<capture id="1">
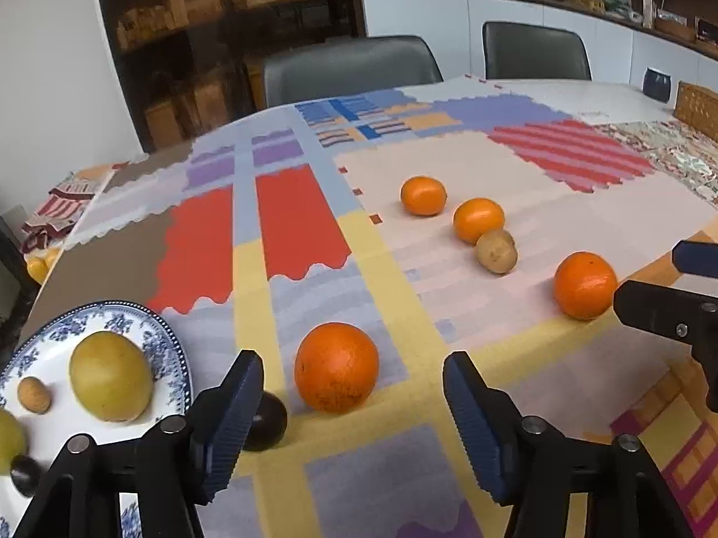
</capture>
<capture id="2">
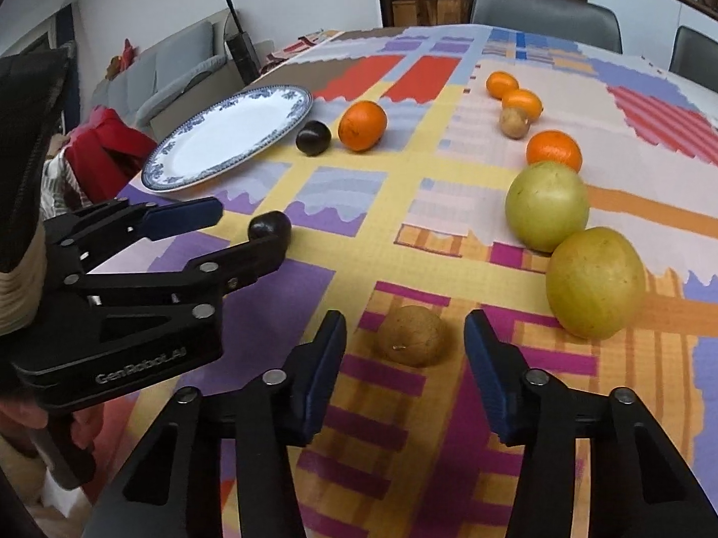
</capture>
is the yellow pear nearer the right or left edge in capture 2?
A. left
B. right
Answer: B.
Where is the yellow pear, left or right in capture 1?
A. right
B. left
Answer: B.
